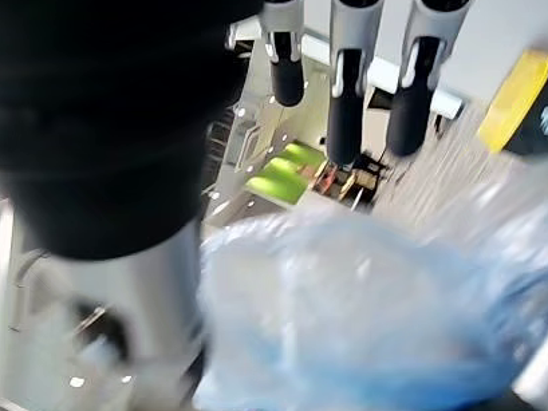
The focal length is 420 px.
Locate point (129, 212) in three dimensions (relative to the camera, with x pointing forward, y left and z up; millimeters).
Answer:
(68, 23, -1)

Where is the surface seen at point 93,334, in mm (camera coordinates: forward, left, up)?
(158, 66, -47)

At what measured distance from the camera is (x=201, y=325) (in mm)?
166

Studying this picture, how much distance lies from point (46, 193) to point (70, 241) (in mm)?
11

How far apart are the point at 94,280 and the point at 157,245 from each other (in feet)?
0.082

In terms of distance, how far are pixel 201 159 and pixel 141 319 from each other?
0.087 metres

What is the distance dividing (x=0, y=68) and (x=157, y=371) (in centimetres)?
14.5

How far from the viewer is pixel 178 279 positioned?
0.423ft

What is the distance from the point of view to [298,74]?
0.557ft

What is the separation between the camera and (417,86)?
0.545ft

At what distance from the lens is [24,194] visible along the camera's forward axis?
0.207 feet

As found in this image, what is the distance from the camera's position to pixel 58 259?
10.8 cm

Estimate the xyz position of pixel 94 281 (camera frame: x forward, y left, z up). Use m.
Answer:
(0.119, 0.050, -0.021)

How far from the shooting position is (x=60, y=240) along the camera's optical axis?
7.1 cm

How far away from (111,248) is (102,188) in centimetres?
1.4

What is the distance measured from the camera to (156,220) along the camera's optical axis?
71 millimetres

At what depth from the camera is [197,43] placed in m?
0.054
